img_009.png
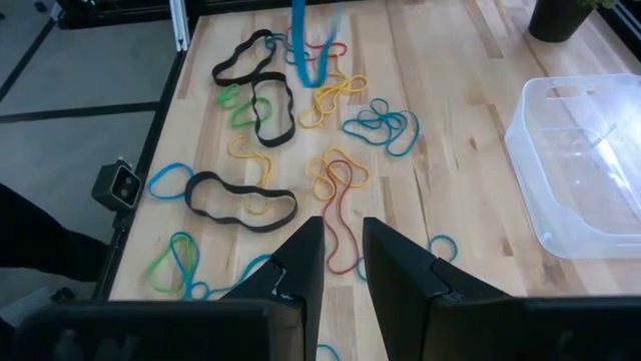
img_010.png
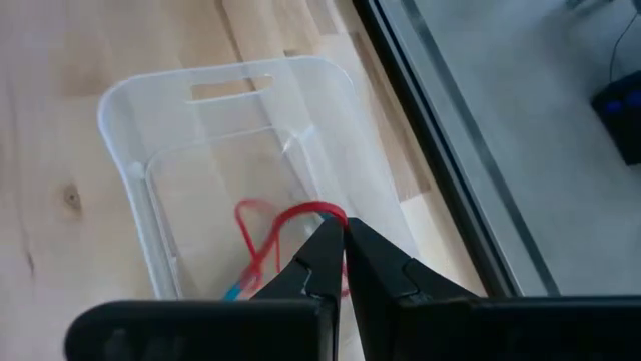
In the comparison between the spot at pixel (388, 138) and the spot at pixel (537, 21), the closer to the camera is the spot at pixel (388, 138).
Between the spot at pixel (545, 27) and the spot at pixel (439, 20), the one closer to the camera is the spot at pixel (439, 20).
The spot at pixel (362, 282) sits 82 millimetres from the camera.
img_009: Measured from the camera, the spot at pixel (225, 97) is 520 millimetres away.
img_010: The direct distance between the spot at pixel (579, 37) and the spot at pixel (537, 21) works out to 390 millimetres.
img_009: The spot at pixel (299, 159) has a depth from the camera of 441 millimetres.
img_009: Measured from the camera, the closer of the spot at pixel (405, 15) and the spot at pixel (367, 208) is the spot at pixel (367, 208).
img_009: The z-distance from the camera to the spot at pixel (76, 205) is 1451 millimetres.
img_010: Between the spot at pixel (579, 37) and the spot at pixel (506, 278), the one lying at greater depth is the spot at pixel (579, 37).
